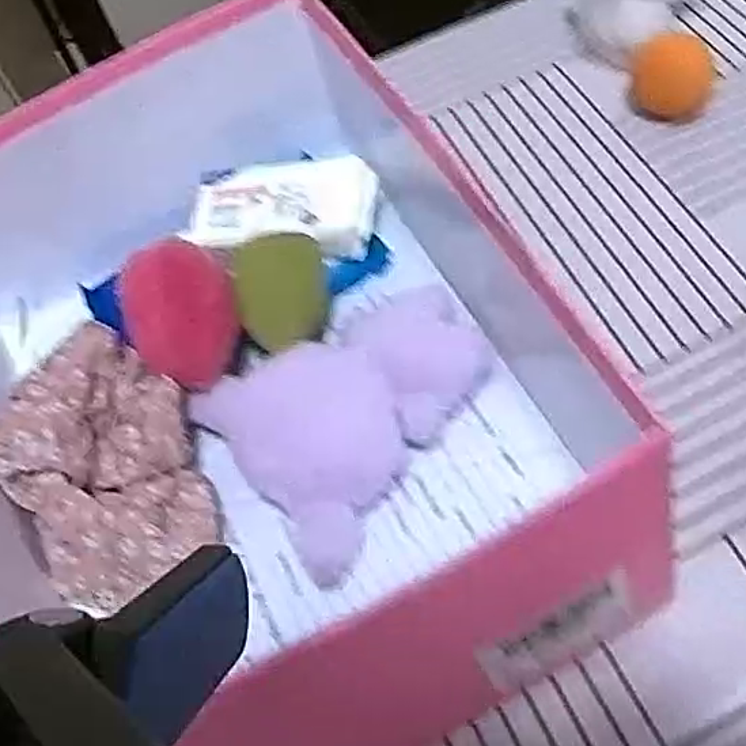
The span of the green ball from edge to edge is 3.7 cm.
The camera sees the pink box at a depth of 42.6 cm.
